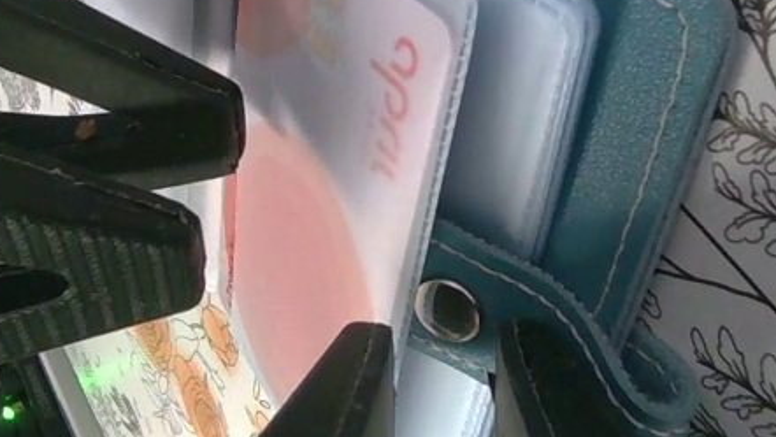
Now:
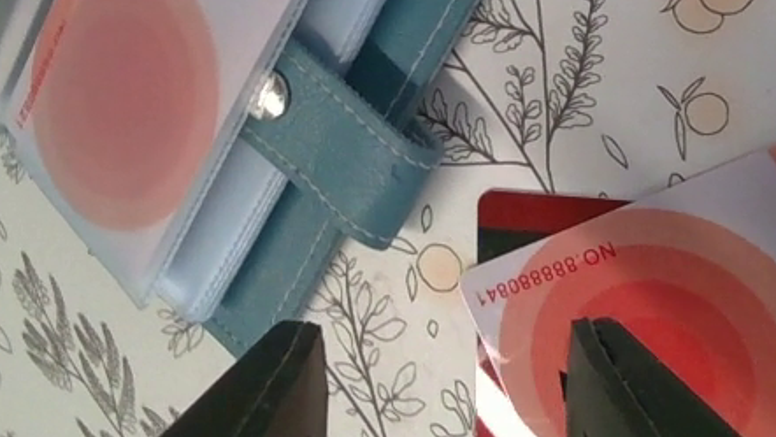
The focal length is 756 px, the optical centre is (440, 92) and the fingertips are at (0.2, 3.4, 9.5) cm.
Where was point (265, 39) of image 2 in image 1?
[404, 244]
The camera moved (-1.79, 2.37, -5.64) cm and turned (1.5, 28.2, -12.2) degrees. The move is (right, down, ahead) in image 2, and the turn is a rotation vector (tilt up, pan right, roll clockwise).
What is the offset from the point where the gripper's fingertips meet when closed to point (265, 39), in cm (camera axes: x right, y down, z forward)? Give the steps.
In image 1: (404, 244)
Lens distortion: small
Corrected for the turn = (404, 244) rotated by (-1.5, -28.2, 12.2) degrees = (-55, 236)
Parallax in x = -55 - 265 = -320 px
Pixels from centre = -55 - 440 = -495 px
Depth = (focal length * move right - pixels from centre * move ahead) / parallax = (756 * (-1.79) - (-495) * (-5.64)) / (-320) = (-1353.24 - 2791.8) / (-320) = -4145.04 / (-320) = 13.0 cm
Right of the camera = (x - centre x) * depth / focal length = (265 - 440) * 13.0 / 756 = -3.0 cm
Down from the camera = (y - centre y) * depth / focal length = (39 - 92) * 13.0 / 756 = -0.9 cm
From the fingertips = (right, down, depth) - fingertips = (-3.0, -0.9, 13.0) - (0.2, 3.4, 9.5) = (-3.2, -4.3, 3.5) cm
Between the fingers? no
